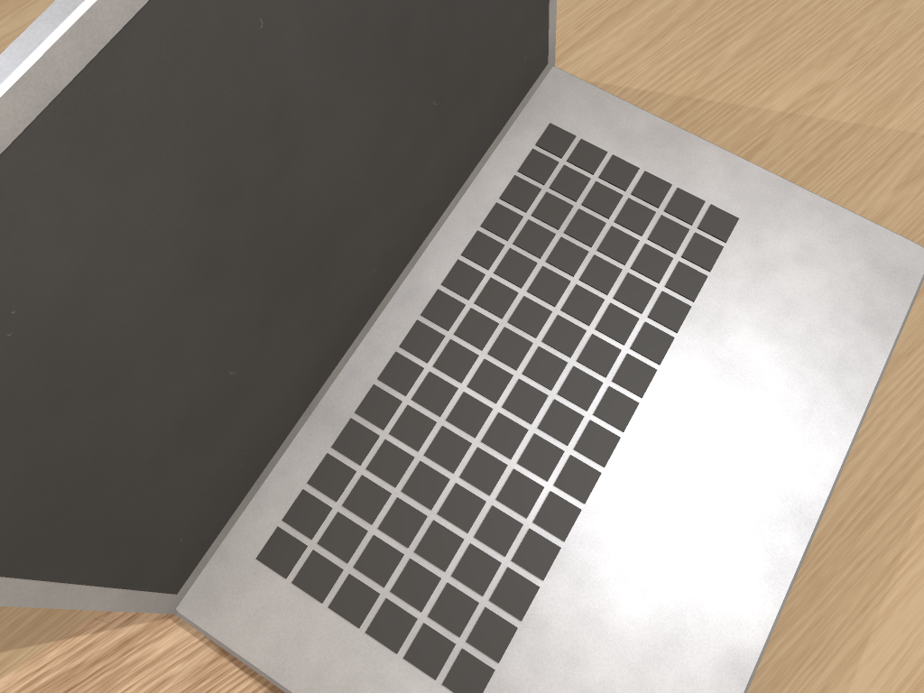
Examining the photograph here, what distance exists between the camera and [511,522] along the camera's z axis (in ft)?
1.00

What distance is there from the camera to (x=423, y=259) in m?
0.35

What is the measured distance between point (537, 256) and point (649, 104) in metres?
0.12

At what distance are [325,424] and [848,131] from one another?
32.8 cm

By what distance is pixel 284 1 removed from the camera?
186mm

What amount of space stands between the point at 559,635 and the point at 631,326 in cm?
14.5

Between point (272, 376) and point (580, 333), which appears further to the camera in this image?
point (580, 333)

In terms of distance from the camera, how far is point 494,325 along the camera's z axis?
0.33 metres

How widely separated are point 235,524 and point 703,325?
0.24 m

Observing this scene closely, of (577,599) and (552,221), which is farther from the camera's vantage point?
(552,221)

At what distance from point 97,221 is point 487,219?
0.21 meters

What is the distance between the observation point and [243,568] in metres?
0.30

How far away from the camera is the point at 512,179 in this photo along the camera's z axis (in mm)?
360

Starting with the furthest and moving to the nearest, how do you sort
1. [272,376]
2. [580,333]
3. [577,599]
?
[580,333] > [577,599] > [272,376]

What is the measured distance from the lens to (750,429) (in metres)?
0.32

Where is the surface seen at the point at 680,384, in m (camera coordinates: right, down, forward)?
(0.103, 0.018, 0.326)

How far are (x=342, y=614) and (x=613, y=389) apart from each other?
15.7 centimetres

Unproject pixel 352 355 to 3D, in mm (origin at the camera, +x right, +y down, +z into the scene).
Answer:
(-52, 5, 329)

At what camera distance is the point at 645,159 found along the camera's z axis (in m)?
0.36

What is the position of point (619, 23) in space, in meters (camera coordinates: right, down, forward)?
(0.094, -0.192, 0.410)

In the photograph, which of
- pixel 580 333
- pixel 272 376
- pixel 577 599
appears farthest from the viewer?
pixel 580 333

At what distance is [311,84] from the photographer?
211 mm
